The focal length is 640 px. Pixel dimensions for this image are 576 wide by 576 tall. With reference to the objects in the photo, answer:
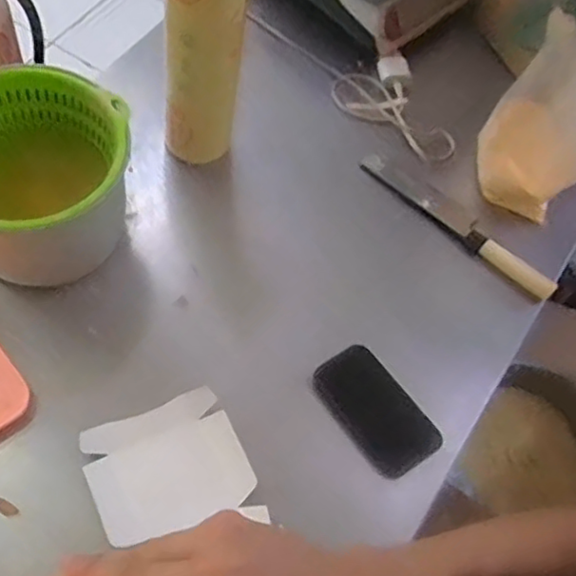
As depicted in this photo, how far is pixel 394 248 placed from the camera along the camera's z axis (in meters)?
0.939

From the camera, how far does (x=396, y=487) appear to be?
729 mm

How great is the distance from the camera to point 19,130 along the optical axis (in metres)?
0.813

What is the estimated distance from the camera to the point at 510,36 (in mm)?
1145

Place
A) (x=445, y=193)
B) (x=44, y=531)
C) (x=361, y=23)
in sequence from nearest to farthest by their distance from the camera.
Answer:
(x=44, y=531) < (x=445, y=193) < (x=361, y=23)

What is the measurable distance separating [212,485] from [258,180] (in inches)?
19.05

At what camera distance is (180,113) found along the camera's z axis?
87.6 cm

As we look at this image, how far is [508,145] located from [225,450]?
579 mm

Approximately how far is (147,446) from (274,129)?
0.537 m

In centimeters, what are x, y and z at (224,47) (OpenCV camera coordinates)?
(-7.8, -27.7, 79.0)

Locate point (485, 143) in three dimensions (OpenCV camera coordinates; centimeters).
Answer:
(27.3, -19.9, 99.5)

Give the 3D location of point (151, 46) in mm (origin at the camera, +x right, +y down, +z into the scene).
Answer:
(-205, -353, 983)

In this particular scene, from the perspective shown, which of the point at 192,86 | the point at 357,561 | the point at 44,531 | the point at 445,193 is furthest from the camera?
the point at 445,193

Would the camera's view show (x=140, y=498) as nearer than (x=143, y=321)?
Yes

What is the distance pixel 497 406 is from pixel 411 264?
2.169 feet

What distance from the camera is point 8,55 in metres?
0.937

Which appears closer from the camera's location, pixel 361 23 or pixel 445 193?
pixel 445 193

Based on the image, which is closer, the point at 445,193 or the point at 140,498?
the point at 140,498

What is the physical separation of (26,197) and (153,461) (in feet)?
1.330

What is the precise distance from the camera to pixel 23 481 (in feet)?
2.125

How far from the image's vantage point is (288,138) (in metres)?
1.005

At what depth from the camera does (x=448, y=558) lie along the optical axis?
370 mm

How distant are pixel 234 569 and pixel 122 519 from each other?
38.3 centimetres
